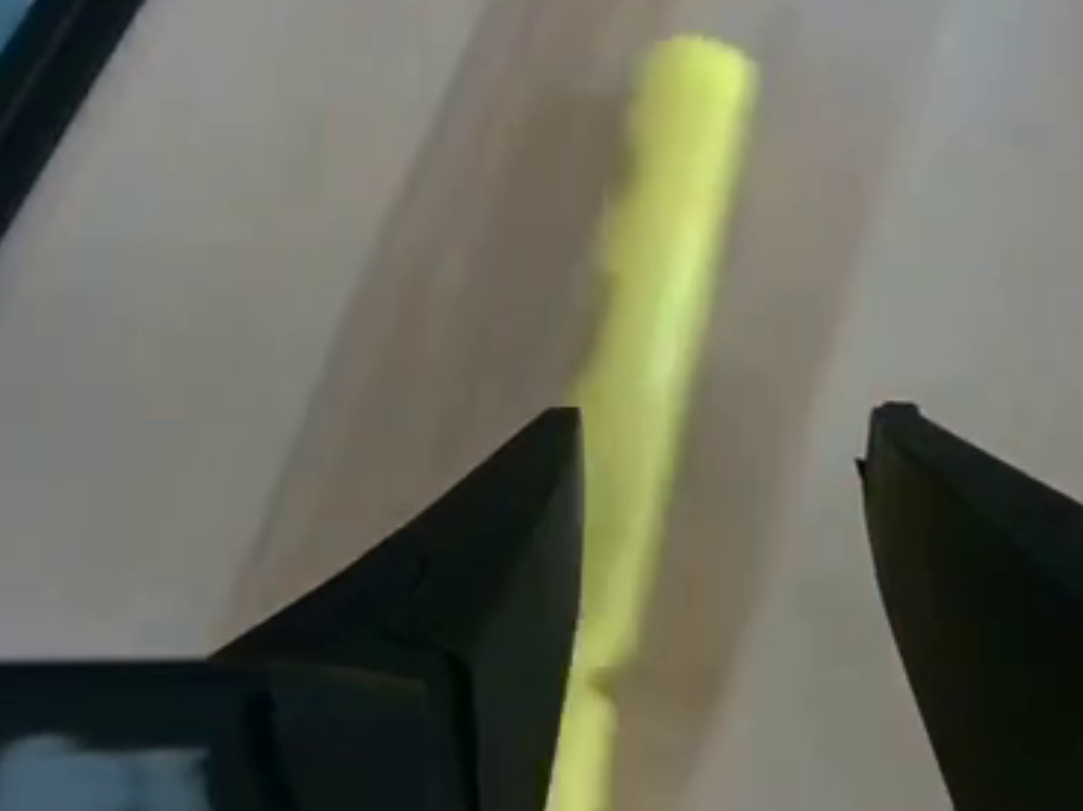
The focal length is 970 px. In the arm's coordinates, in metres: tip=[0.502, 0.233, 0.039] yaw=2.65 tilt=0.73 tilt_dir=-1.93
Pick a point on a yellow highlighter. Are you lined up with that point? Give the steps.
Yellow highlighter: pixel (665, 228)
Going straight down, the gripper lands at: (750, 515)
Error right in the image ≈ -0.011 m
Error up in the image ≈ 0.040 m
Image right, in the arm's axes = (cos(yaw), sin(yaw)) = (cos(2.65), sin(2.65)) = (-0.882, 0.472)
Image up, in the arm's axes = (-sin(yaw), cos(yaw)) = (-0.472, -0.882)
Move = error right × image right + error up × image up = -0.011 × (-0.882, 0.472) + 0.040 × (-0.472, -0.882) = (-0.009, -0.040) m
New position = tip + move = (0.502, 0.233) + (-0.009, -0.040) = (0.493, 0.193) m
Length of the move = √((-0.009)² + (-0.040)²) = 0.041 m
Lined up (within 0.02 m)? 0.041 ≥ 0.02, so no
